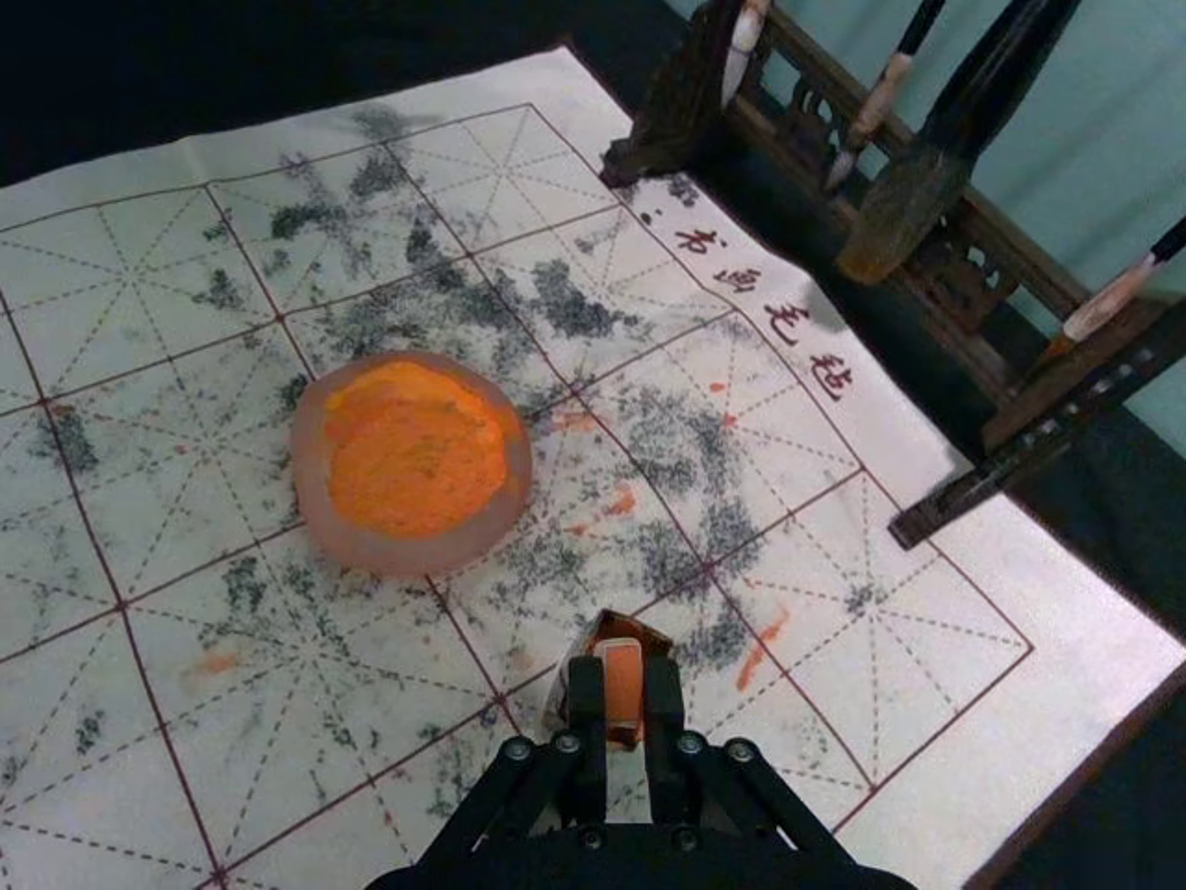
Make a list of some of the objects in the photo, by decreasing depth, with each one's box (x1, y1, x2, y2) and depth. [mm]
- calligraphy brush: [721, 0, 771, 108]; 356 mm
- dark wooden brush rack: [602, 0, 1186, 547]; 305 mm
- calligraphy brush: [825, 0, 945, 193]; 295 mm
- round dish with orange paint: [291, 352, 532, 577]; 290 mm
- calligraphy brush: [838, 0, 1080, 284]; 271 mm
- white calligraphy felt mat: [0, 50, 1182, 890]; 245 mm
- calligraphy brush: [1030, 217, 1186, 376]; 245 mm

